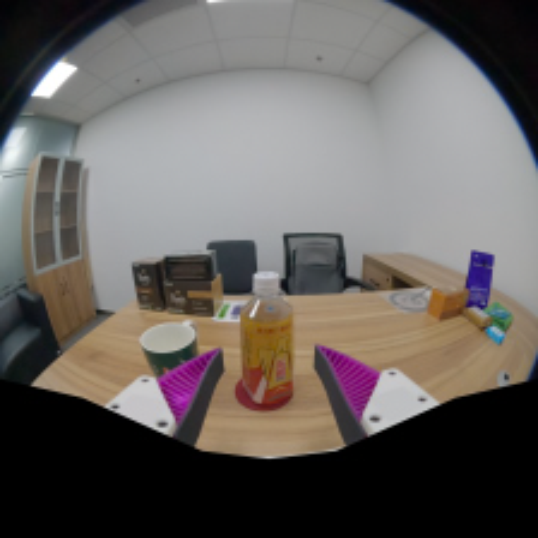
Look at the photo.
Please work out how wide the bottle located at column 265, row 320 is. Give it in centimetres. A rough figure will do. Around 6 cm.
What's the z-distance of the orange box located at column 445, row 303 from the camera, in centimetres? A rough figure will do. Around 41 cm.
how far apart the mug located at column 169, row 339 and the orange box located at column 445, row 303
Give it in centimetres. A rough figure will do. Around 66 cm.
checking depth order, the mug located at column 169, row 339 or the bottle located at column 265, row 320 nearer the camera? The bottle.
